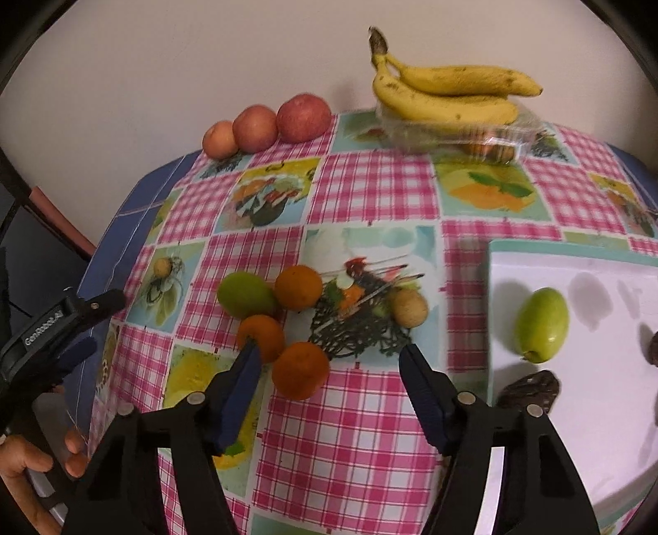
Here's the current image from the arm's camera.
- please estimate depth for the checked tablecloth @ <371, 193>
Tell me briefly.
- About 0.236 meters.
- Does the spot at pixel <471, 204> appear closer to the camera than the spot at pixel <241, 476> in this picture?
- nope
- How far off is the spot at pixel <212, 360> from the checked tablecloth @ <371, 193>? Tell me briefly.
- It's about 0.212 meters.
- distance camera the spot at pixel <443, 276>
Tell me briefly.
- Its depth is about 0.179 meters.
